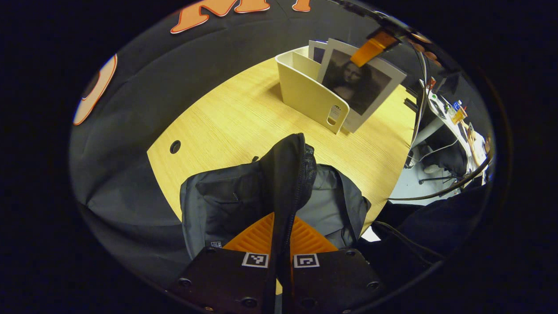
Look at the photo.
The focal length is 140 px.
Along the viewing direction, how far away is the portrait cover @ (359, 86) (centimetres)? 22.2
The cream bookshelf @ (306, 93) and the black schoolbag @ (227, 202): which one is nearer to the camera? black schoolbag
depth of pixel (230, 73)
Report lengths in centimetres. 50.3
